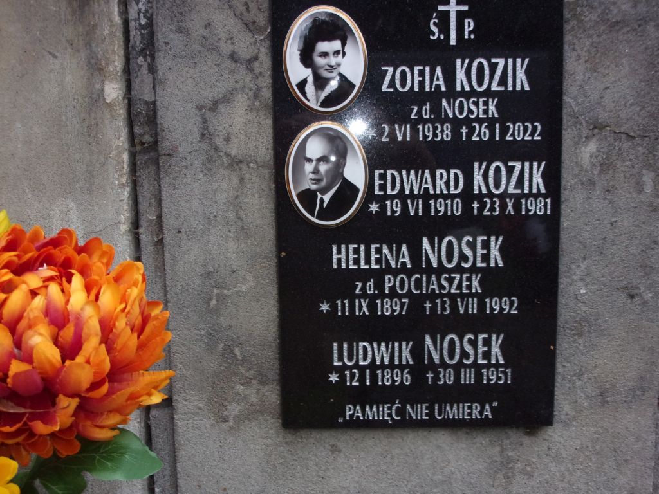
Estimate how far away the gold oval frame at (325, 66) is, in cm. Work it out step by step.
Edges: (325, 5), (325, 113)
Real size ≈ 10.1 cm
Size in the image = 113 − 5 = 108 px
Focal length ≈ 820 px
Distance from the camera = focal length × real size / size in the image = 820 × 10.1 / 108 = 76.7 cm
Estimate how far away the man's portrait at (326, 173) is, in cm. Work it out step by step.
Edges: (326, 121), (326, 226)
Real size ≈ 10.0 cm
Size in the image = 226 − 121 = 105 px
Distance from the camera = focal length × real size / size in the image = 820 × 10.0 / 105 = 78.1 cm
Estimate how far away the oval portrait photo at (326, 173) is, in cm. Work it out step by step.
Edges: (326, 121), (326, 226)
Real size ≈ 10.0 cm
Size in the image = 226 − 121 = 105 px
Distance from the camera = focal length × real size / size in the image = 820 × 10.0 / 105 = 78.1 cm
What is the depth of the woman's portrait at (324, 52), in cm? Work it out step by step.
Edges: (324, 5), (324, 113)
Real size ≈ 10.1 cm
Size in the image = 113 − 5 = 108 px
Distance from the camera = focal length × real size / size in the image = 820 × 10.1 / 108 = 76.7 cm
